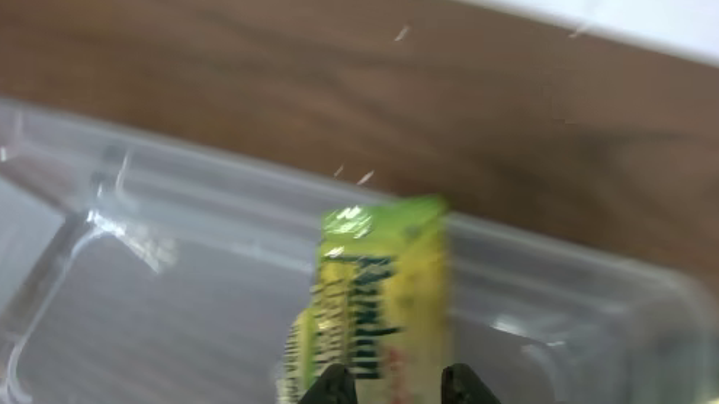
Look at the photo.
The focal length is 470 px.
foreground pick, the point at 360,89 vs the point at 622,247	The point at 622,247.
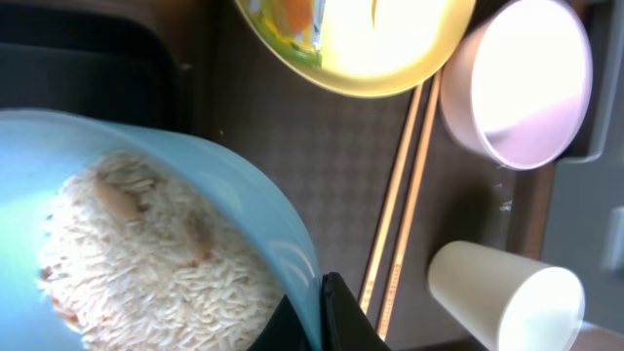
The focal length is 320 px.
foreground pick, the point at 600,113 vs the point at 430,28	The point at 430,28.
